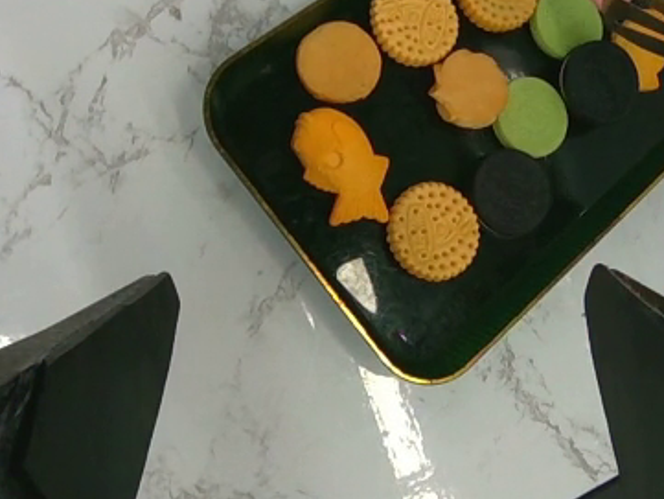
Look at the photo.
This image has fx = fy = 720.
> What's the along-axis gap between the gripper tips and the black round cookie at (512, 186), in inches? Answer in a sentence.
In the gripper's forward direction, the gap from the tips to the black round cookie at (512, 186) measures 6.3 in.
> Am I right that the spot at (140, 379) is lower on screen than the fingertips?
Yes.
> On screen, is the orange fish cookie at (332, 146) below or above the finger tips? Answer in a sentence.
In the picture, the orange fish cookie at (332, 146) is above the finger tips.
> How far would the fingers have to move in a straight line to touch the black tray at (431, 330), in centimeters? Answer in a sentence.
The black tray at (431, 330) lies roughly 21.6 cm from the fingertips.
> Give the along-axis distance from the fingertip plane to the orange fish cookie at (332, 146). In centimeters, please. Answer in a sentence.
For the fingertips to be even with the orange fish cookie at (332, 146), the arm must advance 15.4 cm.
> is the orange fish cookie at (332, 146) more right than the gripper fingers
No.
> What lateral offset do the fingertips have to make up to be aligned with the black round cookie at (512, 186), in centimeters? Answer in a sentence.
To line the gripper up with the black round cookie at (512, 186), it needs to move 6.7 cm right.
